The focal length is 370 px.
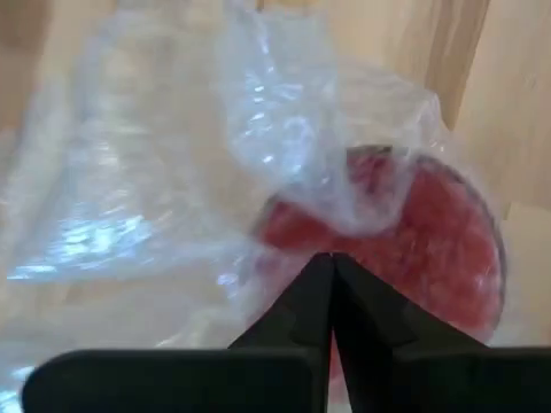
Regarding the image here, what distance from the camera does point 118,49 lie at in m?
0.241

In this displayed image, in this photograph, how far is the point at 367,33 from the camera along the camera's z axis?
0.714ft

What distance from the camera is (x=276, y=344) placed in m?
0.057

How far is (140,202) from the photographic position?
23.9cm

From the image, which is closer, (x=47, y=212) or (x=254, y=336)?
(x=254, y=336)

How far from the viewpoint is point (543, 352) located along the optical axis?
0.033m

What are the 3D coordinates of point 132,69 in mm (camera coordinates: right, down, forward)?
(-89, -86, 239)

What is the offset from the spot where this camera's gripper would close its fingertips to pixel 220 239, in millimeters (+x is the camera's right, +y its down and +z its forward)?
(-51, 1, 124)

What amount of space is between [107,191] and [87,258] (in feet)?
0.151

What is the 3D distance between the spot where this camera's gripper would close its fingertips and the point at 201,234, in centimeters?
14.2

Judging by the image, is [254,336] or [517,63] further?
[517,63]

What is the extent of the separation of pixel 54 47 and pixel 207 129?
0.378ft

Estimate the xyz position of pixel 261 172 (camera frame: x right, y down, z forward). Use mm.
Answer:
(-8, -20, 227)

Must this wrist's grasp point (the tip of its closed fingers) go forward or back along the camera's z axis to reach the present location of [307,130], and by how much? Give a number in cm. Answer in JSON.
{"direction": "forward", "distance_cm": 10.9}

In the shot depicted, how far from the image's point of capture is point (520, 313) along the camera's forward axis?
209mm

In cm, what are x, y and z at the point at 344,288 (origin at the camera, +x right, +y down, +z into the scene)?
(1.6, 1.9, 8.3)

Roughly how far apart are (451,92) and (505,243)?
95mm

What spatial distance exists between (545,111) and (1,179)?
343 millimetres

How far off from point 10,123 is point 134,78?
0.090 metres

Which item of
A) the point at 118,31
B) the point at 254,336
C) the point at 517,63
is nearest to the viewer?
the point at 254,336

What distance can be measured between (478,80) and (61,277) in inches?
11.29

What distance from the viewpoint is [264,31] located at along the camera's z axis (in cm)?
22.4

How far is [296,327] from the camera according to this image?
62 mm

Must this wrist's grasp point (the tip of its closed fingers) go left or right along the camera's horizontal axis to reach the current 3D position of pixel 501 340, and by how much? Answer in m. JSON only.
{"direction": "right", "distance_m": 0.117}

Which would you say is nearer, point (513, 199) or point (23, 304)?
point (513, 199)

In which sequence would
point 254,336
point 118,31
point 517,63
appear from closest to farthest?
point 254,336, point 517,63, point 118,31

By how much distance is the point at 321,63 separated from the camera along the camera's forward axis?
0.220 meters
